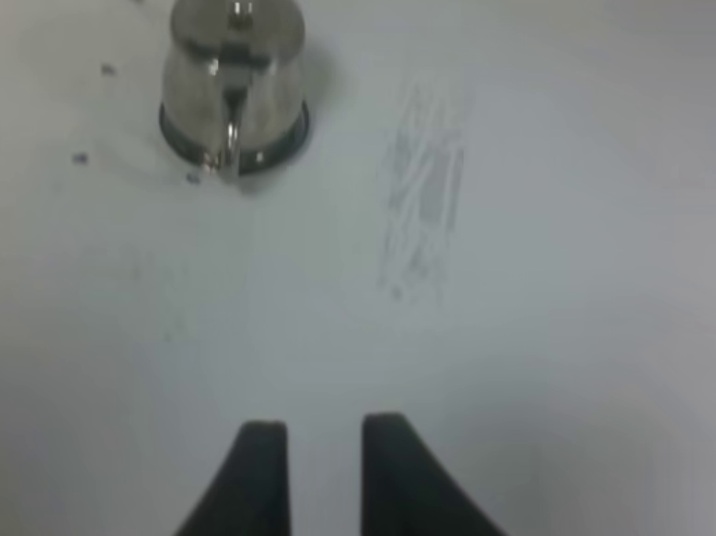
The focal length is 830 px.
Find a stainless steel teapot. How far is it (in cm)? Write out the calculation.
Pixel: (235, 117)
Opposite edges: (168, 57), (299, 57)
Span in the image = 299 − 168 = 131 px
Actual span ≈ 7.3 cm
Depth = focal length × actual span ÷ span in the image = 830 × 7.3 ÷ 131 = 46.3 cm
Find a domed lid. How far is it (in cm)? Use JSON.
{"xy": [237, 18], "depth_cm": 44.9}
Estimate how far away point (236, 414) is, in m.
0.431
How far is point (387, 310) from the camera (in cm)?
47.2
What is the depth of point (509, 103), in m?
0.565
